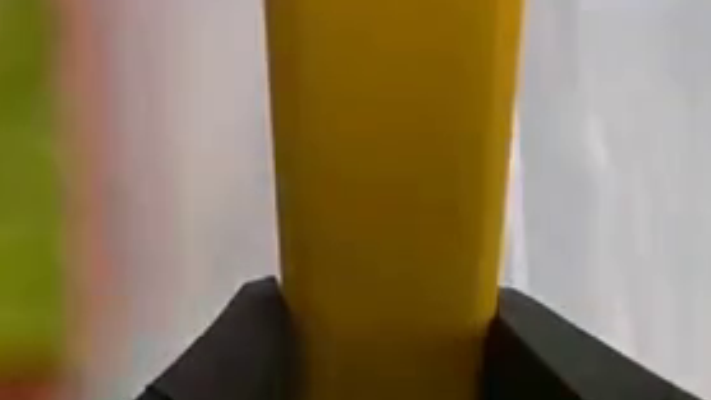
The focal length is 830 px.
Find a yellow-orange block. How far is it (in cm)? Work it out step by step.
Position in the image: (391, 197)
Edge pixels: (279, 210), (505, 210)
Size in pixels = 505 − 279 = 226 px
Actual size ≈ 2.4 cm
Depth = focal length × actual size ÷ size in pixels = 830 × 2.4 ÷ 226 = 8.8 cm
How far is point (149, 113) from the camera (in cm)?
26.5
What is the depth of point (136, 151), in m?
0.265
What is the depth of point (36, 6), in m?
0.247
